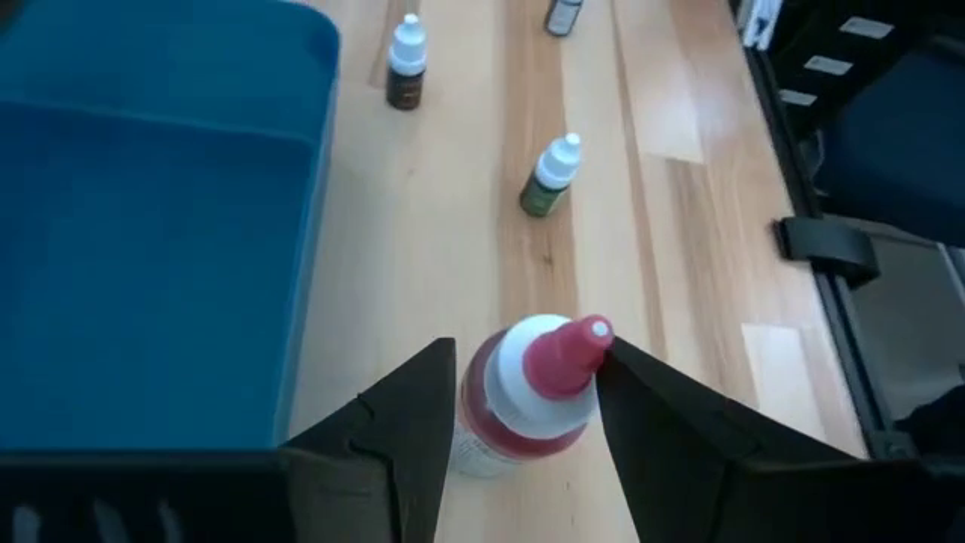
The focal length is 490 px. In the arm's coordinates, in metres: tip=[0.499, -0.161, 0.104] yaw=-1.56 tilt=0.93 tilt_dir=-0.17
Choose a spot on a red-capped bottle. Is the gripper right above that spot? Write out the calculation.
Red-capped bottle: pixel (528, 391)
Going straight down, the gripper lands at: (531, 361)
Gap right in the image ~ -0.001 m
Gap up in the image ~ -0.006 m
Image right, in the arm's axes = (cos(yaw), sin(yaw)) = (cos(-1.56), sin(-1.56)) = (0.011, -1.000)
Image up, in the arm's axes = (-sin(yaw), cos(yaw)) = (1.000, 0.011)
Move = gap right * image right + gap up * image up = -0.001 * (0.011, -1.000) + (-0.006) * (1.000, 0.011) = (-0.006, 0.001) m
Goal = tip + move = (0.499, -0.161) + (-0.006, 0.001) = (0.493, -0.160) m
Length of the move = sqrt((-0.006)**2 + 0.001**2) = 0.006 m
Lined up (within 0.02 m)? 0.006 < 0.02, so yes
